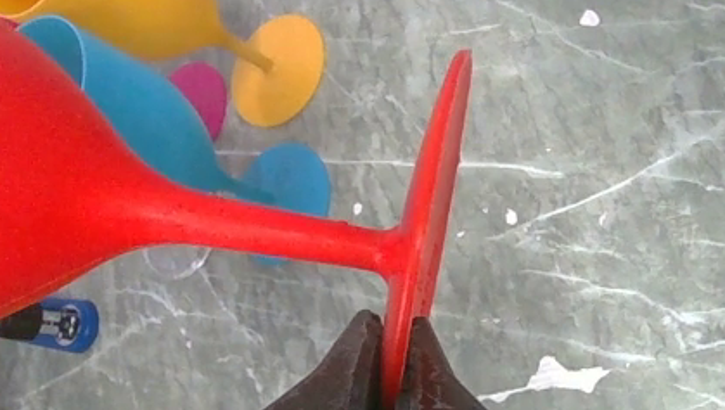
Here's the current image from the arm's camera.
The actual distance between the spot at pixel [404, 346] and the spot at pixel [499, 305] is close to 24.6 centimetres.
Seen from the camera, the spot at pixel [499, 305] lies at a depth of 35.9 centimetres.
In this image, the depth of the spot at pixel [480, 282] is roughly 36.7 centimetres.
